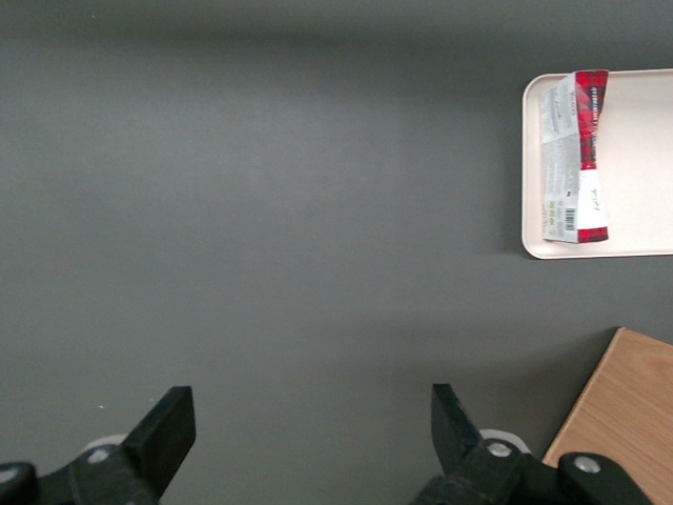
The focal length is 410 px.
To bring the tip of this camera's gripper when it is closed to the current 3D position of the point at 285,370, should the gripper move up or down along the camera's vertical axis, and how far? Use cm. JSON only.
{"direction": "down", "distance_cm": 12.5}

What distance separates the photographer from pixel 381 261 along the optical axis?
619mm

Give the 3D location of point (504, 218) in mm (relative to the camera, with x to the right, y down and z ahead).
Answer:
(246, -59, 609)

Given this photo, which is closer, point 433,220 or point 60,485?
point 60,485

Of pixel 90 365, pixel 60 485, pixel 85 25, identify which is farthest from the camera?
pixel 90 365

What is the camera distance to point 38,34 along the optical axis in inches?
23.21

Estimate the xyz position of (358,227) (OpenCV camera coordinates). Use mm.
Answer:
(28, -45, 614)

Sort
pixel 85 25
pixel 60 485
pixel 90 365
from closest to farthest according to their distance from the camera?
1. pixel 60 485
2. pixel 85 25
3. pixel 90 365

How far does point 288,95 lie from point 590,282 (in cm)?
53.4

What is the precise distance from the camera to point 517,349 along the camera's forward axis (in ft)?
2.072

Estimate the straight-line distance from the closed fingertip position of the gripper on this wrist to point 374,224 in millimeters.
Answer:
465

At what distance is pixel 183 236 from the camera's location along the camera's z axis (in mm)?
619

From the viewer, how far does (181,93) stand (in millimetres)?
596

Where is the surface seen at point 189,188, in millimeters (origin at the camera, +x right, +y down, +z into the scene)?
(-225, -104, 611)

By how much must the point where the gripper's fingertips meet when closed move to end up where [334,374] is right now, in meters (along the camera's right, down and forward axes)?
(0.005, 0.130, 0.477)

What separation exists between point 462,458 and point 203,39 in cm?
64.7

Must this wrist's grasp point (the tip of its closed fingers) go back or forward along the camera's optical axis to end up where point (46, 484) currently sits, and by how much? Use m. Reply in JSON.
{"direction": "back", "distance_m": 0.063}

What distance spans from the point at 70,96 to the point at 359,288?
514 millimetres

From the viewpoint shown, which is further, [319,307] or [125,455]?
[319,307]

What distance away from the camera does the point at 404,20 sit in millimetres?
580

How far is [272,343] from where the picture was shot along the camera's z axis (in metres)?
0.636

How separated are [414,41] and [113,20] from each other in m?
0.437

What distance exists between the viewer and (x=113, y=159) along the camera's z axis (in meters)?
0.608

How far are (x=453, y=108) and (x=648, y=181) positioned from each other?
1.010 ft

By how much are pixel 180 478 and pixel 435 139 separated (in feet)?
2.210

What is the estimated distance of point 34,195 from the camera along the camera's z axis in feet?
2.017
